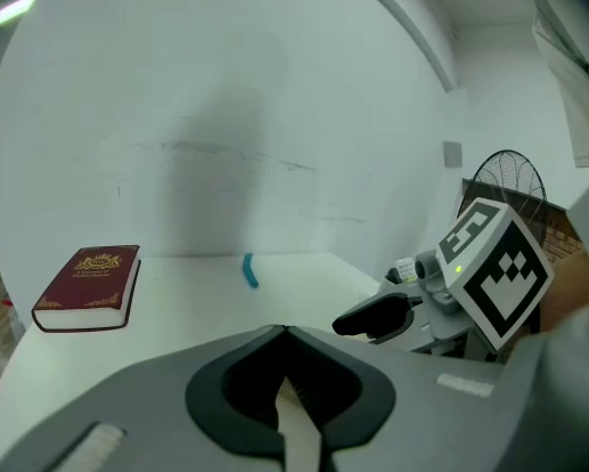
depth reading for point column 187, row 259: 0.387 metres
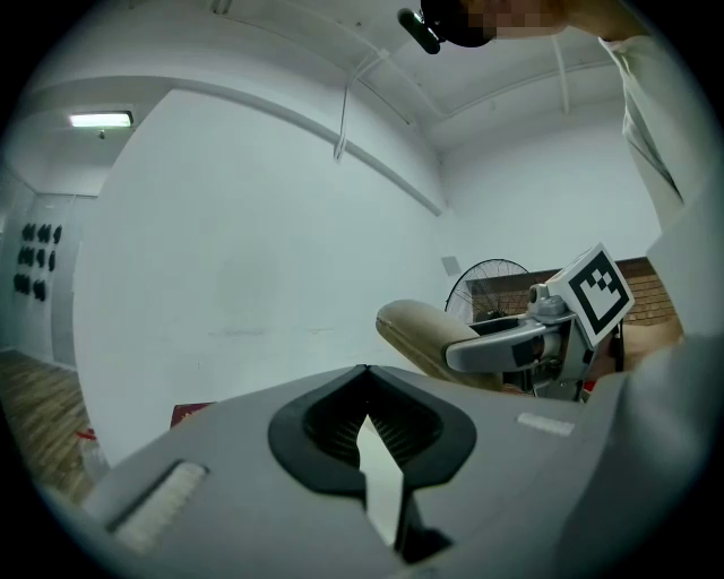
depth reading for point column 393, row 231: 1.065 metres
